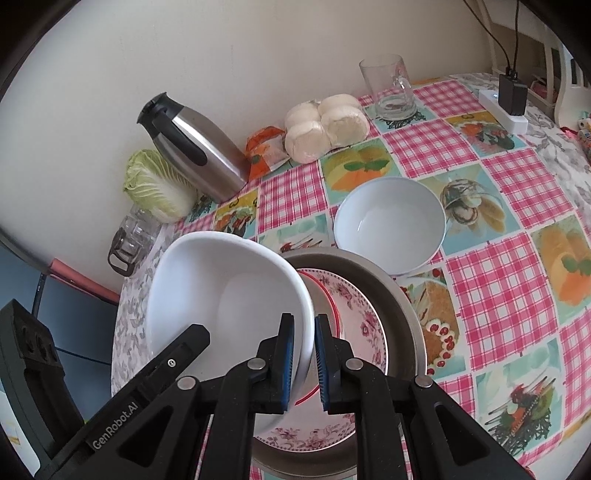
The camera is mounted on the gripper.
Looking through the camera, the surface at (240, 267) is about 13.9 cm away.
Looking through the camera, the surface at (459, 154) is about 24.2 cm away.
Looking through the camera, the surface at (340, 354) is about 8.6 cm away.
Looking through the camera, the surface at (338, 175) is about 32.9 cm away.
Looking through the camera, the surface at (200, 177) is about 40.6 cm away.
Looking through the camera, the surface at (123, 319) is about 52.4 cm away.
